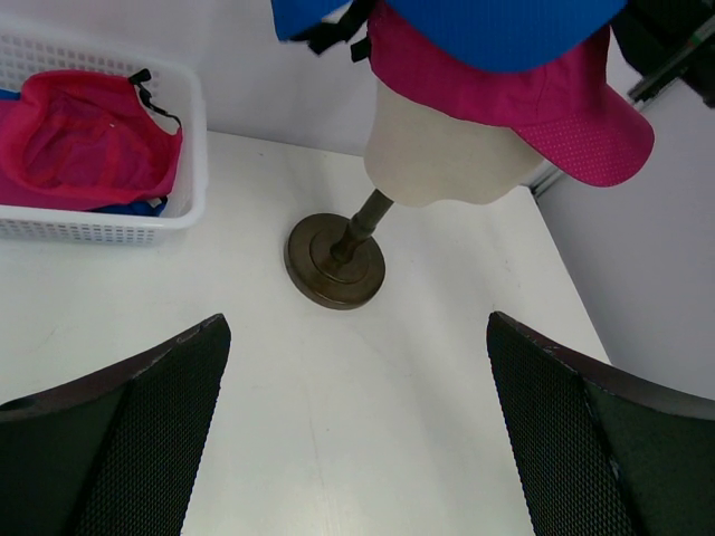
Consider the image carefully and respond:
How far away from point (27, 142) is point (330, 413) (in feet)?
1.586

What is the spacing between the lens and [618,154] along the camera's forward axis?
1.167 feet

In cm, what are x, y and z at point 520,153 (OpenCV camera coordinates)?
(14.1, -10.5, 38.7)

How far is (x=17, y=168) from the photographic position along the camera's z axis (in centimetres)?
48.9

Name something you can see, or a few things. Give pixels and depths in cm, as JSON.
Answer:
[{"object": "worktop", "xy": [425, 447], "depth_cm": 57.9}]

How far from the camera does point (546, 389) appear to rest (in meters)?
0.101

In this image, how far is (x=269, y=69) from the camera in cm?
61.9

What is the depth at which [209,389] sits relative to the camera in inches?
5.06

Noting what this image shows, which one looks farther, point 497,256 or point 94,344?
point 497,256

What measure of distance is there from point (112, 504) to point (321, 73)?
656mm

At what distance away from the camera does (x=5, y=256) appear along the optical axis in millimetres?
468

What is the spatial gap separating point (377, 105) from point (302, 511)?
438 mm

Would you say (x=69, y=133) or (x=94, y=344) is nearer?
(x=94, y=344)

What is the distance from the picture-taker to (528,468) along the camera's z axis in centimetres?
11.3

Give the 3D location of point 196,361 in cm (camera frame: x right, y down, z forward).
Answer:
(-4.5, 2.4, 11.9)

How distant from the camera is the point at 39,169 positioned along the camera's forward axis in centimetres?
50.5

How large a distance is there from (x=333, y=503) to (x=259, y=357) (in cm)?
18.8

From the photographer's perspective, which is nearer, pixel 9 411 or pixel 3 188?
pixel 9 411
